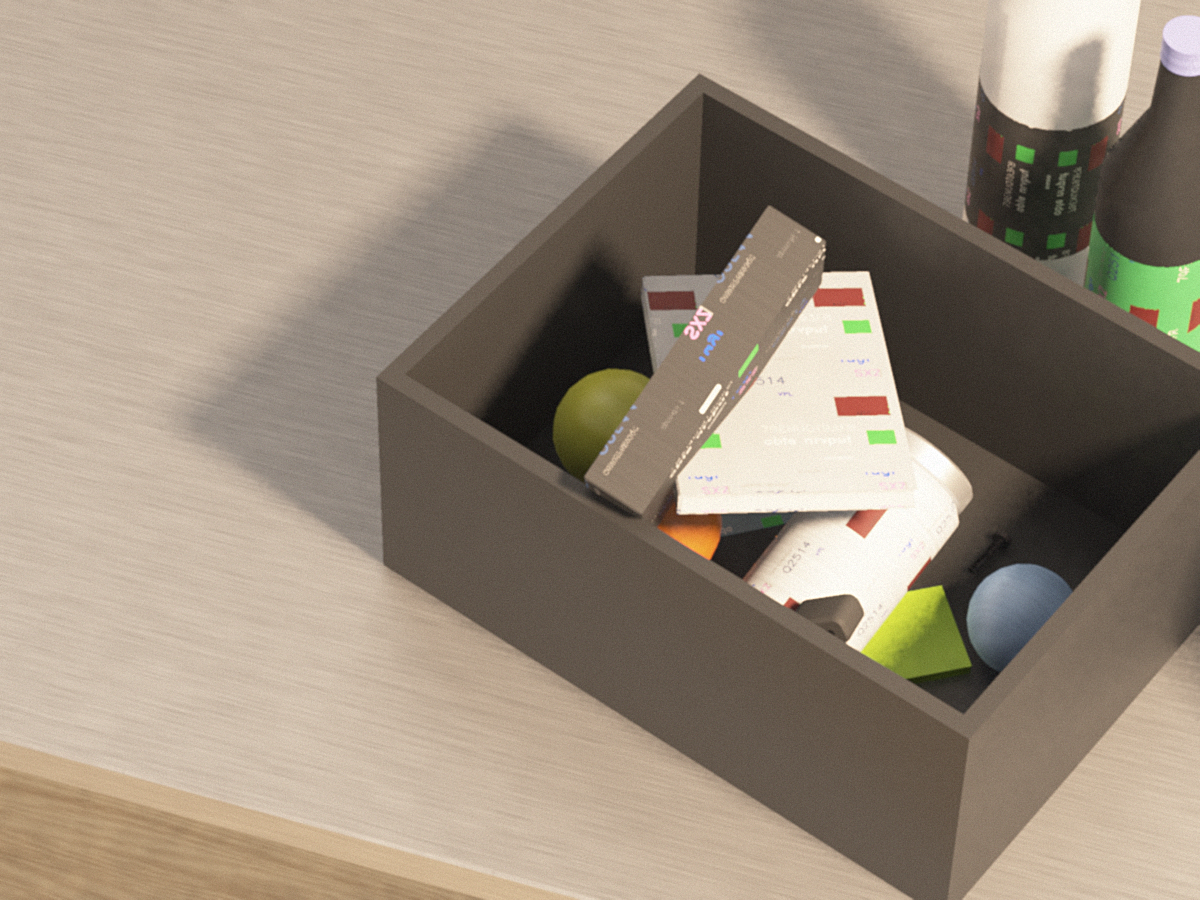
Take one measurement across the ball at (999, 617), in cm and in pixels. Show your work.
Actual span ≈ 6.0 cm
Edges: (974, 646), (1044, 568)
Span in pixels = √((1044 − 974)² + (646 − 568)²) = 105 px
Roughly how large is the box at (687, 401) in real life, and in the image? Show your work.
Actual span ≈ 18.5 cm
Edges: (618, 505), (805, 228)
Span in pixels = √((805 − 618)² + (505 − 228)²) = 334 px
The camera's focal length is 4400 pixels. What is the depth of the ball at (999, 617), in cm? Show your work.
Distance = focal length × actual span ÷ span in pixels = 4400 × 6.0 ÷ 105 = 251.4 cm
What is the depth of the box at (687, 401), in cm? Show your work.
Distance = focal length × actual span ÷ span in pixels = 4400 × 18.5 ÷ 334 = 243.7 cm
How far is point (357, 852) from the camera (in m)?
2.466
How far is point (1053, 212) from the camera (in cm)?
264.8
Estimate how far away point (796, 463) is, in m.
2.425
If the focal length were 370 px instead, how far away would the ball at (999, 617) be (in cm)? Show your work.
Distance = focal length × actual span ÷ span in pixels = 370 × 6.0 ÷ 105 = 21.1 cm
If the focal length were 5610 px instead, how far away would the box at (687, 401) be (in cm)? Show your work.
Distance = focal length × actual span ÷ span in pixels = 5610 × 18.5 ÷ 334 = 310.7 cm
